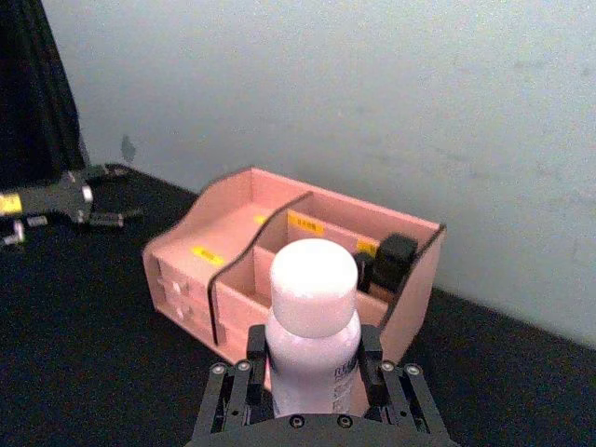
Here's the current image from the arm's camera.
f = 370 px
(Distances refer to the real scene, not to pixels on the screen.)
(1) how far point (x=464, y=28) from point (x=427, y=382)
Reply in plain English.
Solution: approx 369 millimetres
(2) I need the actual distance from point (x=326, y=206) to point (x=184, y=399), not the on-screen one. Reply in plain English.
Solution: Just about 263 millimetres.
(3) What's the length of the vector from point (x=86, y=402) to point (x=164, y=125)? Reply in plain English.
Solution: 563 millimetres
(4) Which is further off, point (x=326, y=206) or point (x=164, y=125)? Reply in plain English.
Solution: It would be point (x=164, y=125).
